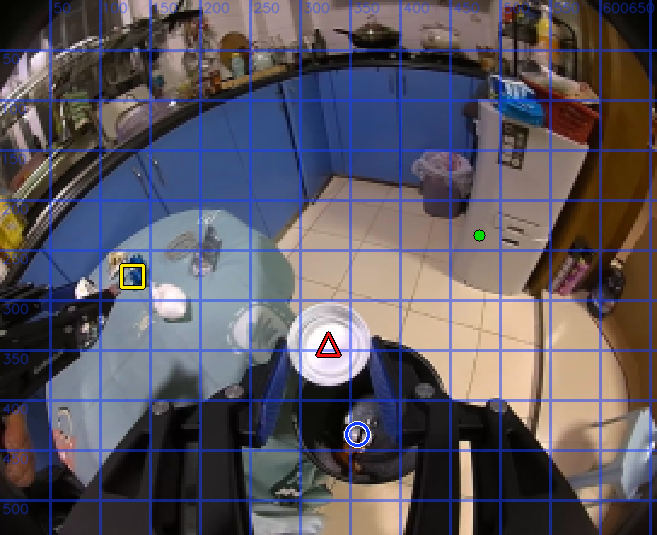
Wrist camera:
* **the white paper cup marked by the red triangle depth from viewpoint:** 12.2 centimeters
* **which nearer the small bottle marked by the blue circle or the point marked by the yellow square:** The point marked by the yellow square
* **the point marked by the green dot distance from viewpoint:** 76.2 centimeters
